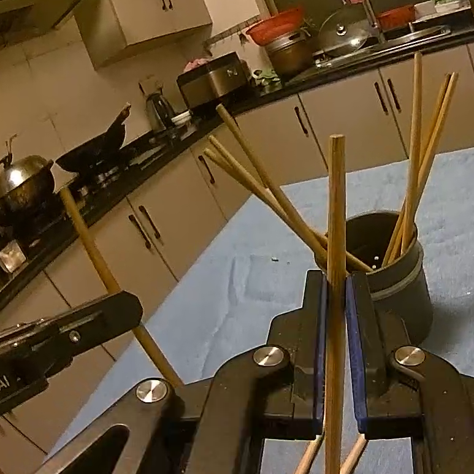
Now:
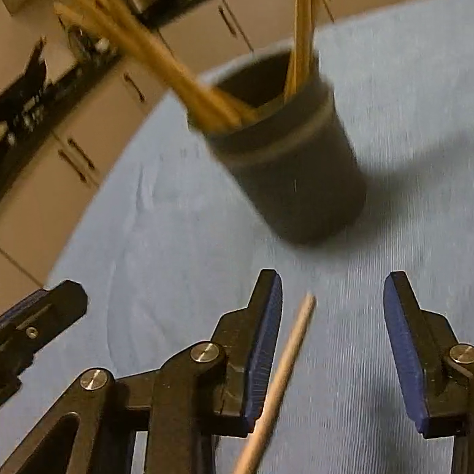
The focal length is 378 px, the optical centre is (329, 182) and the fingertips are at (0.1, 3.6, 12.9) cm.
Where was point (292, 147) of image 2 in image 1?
[394, 290]
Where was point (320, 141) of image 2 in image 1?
[408, 288]
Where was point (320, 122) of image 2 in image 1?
[412, 278]
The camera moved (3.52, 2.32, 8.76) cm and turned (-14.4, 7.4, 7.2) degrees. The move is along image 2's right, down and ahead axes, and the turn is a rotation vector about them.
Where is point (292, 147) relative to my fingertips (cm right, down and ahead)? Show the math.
In image 1: (394, 290)
Lens distortion: too large to triangulate
Depth ≈ 18.8 cm
Right of the camera = (x - centre x) * depth / focal length = (292 - 329) * 18.8 / 378 = -1.8 cm
Down from the camera = (y - centre y) * depth / focal length = (147 - 182) * 18.8 / 378 = -1.7 cm
From the fingertips = (right, down, depth) - fingertips = (-1.8, -1.7, 18.8) - (0.1, 3.6, 12.9) = (-1.9, -5.3, 5.9) cm
Between the fingers? no
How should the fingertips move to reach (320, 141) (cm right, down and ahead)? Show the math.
In image 1: (408, 288)
Lens distortion: too large to triangulate
Depth ≈ 19.9 cm
Right of the camera = (x - centre x) * depth / focal length = (320 - 329) * 19.9 / 378 = -0.5 cm
Down from the camera = (y - centre y) * depth / focal length = (141 - 182) * 19.9 / 378 = -2.2 cm
From the fingertips = (right, down, depth) - fingertips = (-0.5, -2.2, 19.9) - (0.1, 3.6, 12.9) = (-0.6, -5.8, 7.0) cm
Between the fingers? no
